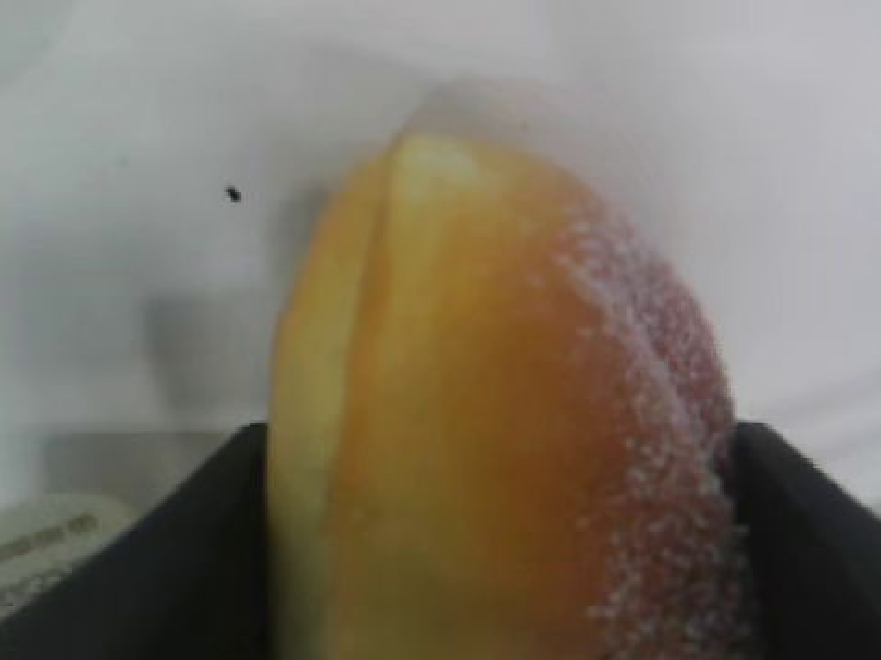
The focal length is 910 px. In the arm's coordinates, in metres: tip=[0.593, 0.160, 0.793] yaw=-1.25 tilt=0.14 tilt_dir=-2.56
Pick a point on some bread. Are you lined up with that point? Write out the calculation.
Bread: pixel (504, 466)
Spot straight below the gripper: (498, 369)
Offset right in the image ≈ -0.001 m
Offset up in the image ≈ 0.029 m (as if seen from straight overhead; perspective puts the point's pixel below the landing spot)
Image right, in the arm's axes = (cos(yaw), sin(yaw)) = (cos(-1.25), sin(-1.25)) = (0.315, -0.949)
Image up, in the arm's axes = (-sin(yaw), cos(yaw)) = (0.949, 0.315)
Move = offset right × image right + offset up × image up = -0.001 × (0.315, -0.949) + 0.029 × (0.949, 0.315) = (0.027, 0.010) m
New position = tip + move = (0.593, 0.160) + (0.027, 0.010) = (0.620, 0.170) m
Length of the move = √(0.027² + 0.010²) = 0.029 m
Lined up (within 0.02 m)? 0.029 ≥ 0.02, so no
